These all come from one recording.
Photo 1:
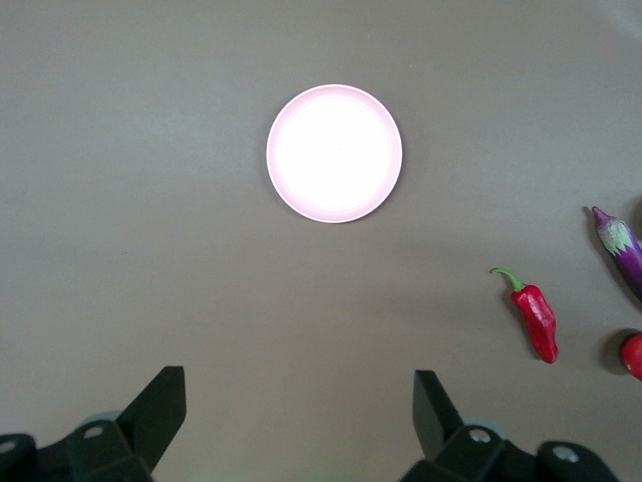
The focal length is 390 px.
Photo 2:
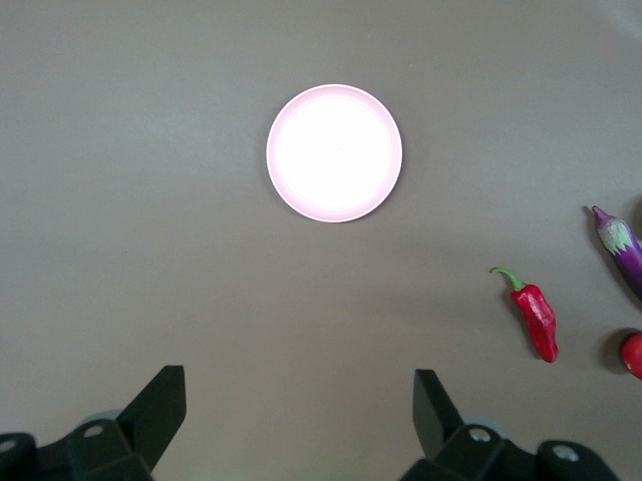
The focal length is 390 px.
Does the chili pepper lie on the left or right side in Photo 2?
right
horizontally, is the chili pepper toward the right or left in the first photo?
right
